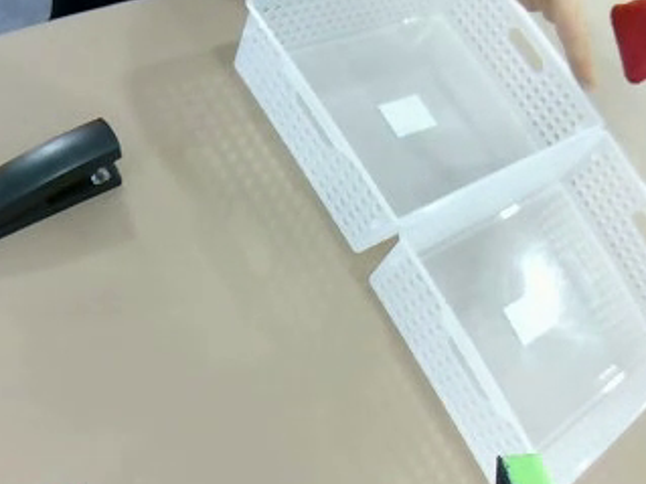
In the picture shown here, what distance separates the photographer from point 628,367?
25.46 inches

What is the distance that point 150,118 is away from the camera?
0.552 m

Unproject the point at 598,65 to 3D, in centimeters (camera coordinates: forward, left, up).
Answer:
(84.5, -34.1, 21.5)

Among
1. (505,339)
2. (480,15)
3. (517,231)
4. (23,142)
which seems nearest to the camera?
(23,142)

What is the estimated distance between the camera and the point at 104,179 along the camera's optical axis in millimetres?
501

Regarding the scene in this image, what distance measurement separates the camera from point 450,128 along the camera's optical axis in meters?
0.678

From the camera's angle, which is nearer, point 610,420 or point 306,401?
point 306,401

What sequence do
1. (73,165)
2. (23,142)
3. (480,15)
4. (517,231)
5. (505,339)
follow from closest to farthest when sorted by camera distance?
(73,165), (23,142), (505,339), (517,231), (480,15)

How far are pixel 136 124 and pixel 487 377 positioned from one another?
316 millimetres

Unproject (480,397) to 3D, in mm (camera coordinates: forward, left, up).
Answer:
(496, -111, -106)

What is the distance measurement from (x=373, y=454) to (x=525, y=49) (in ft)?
1.519

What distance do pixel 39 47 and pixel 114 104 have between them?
0.261 feet

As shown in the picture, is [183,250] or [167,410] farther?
[183,250]

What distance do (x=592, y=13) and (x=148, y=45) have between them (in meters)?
0.608

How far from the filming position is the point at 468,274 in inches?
24.04

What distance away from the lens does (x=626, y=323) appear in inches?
26.36

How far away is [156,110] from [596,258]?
0.433 meters

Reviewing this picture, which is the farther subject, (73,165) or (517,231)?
(517,231)

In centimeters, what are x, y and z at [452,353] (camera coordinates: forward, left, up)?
(50.8, -9.2, -7.7)

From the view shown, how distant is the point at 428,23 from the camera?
73.4 cm

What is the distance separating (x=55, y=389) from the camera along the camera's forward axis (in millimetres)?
436

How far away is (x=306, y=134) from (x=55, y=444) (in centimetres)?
28.9

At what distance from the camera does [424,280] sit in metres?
0.502
